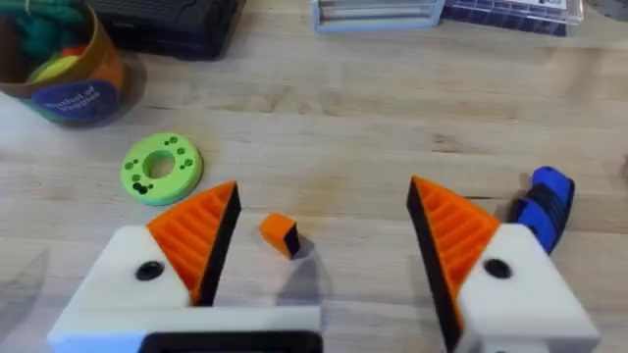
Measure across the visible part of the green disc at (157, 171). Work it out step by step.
True size: about 9.0 cm
Edges: (124, 188), (198, 151)
Apparent size = sqrt((198 - 124)^2 + (188 - 151)^2) = 83 px
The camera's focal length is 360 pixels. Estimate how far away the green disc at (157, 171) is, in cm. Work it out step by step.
Distance = focal length * true size / apparent size = 360 * 9.0 / 83 = 39.0 cm
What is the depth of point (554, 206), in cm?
37.3
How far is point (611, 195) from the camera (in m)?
0.42
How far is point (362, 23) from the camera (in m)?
0.52
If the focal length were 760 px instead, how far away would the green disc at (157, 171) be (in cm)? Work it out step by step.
Distance = focal length * true size / apparent size = 760 * 9.0 / 83 = 82.4 cm
